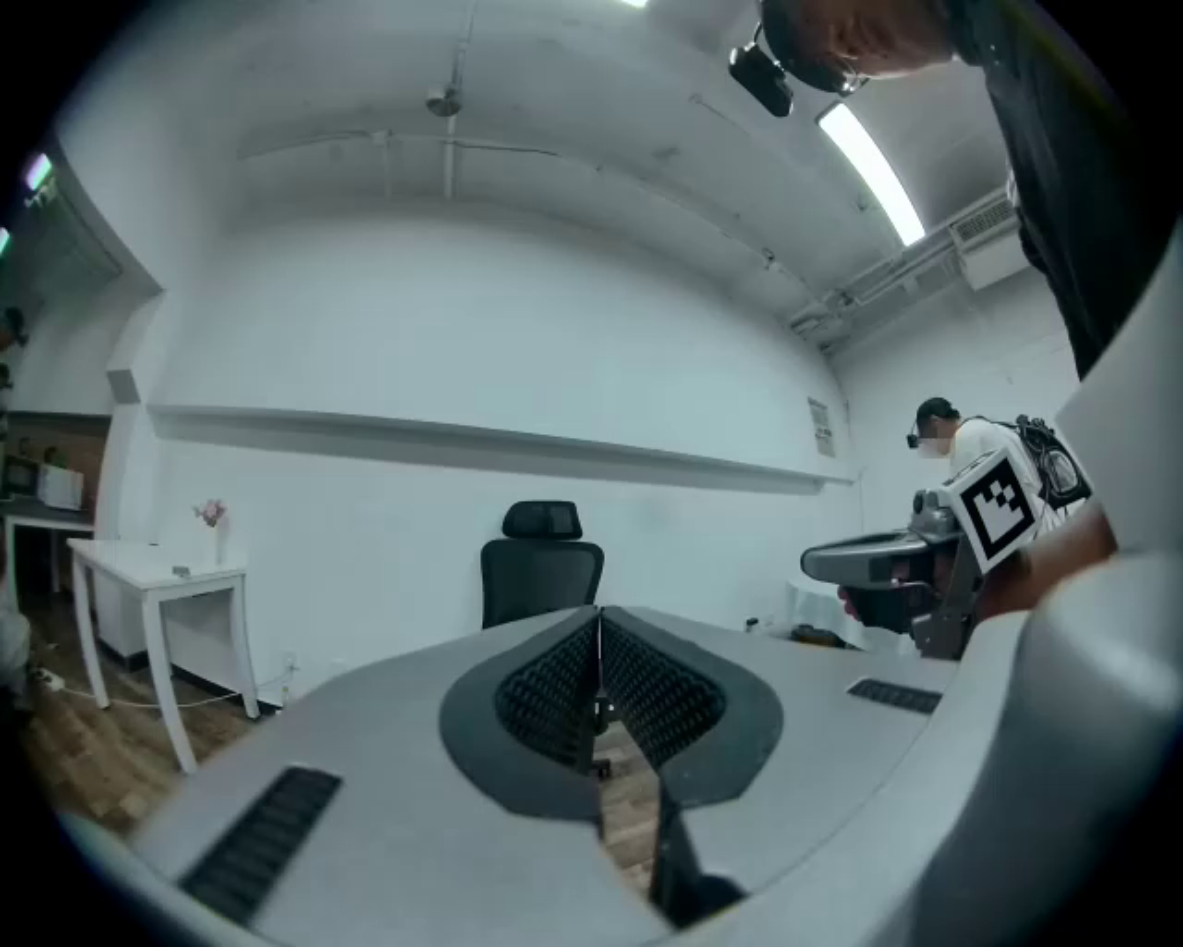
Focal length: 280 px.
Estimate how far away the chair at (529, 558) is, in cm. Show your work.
Physical span ≈ 48.2 cm
Endpoints: (481, 570), (595, 544)
Span in pixels = sqrt((595 - 481)^2 + (570 - 544)^2) = 117 px
Distance = focal length * physical span / span in pixels = 280 * 48.2 / 117 = 115.4 cm
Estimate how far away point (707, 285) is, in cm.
187.9
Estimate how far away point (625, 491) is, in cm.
142.2
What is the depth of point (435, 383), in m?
1.04
